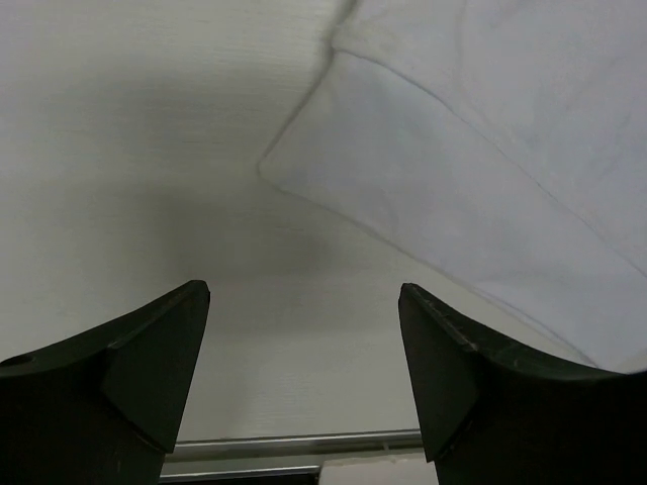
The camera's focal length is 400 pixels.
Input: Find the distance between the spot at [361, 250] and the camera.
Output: roughly 21.2 centimetres
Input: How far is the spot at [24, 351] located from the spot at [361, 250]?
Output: roughly 19.7 centimetres
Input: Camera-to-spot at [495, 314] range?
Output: roughly 25.3 centimetres
